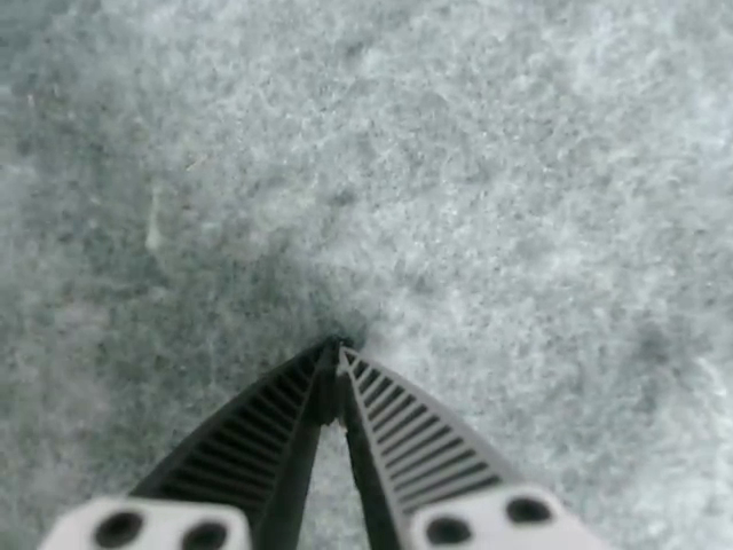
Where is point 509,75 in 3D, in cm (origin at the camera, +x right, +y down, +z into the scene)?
(3.4, -4.8, 12.5)

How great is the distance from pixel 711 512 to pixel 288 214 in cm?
12.5

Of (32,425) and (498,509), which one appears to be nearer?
(498,509)

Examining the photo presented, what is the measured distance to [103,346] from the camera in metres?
0.136

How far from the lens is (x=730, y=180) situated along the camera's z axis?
0.397ft

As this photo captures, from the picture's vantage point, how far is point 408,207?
0.129 m

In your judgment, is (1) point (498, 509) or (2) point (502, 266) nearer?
(1) point (498, 509)

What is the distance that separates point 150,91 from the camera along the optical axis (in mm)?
133

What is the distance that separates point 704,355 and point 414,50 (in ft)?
0.330

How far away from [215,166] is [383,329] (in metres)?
0.060

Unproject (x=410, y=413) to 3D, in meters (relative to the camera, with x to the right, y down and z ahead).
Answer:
(0.009, 0.027, 0.101)

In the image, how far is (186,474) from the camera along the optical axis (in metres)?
0.085

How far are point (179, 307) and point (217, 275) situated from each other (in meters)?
0.013

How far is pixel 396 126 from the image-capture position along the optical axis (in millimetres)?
128

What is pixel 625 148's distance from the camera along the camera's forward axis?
0.124 metres

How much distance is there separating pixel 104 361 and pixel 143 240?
0.109 ft

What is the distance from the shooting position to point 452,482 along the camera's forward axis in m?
0.083

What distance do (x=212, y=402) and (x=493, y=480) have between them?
80 millimetres

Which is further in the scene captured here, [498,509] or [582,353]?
[582,353]

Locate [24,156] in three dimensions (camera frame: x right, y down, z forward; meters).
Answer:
(-0.089, -0.031, 0.135)

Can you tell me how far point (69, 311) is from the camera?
13.5 cm
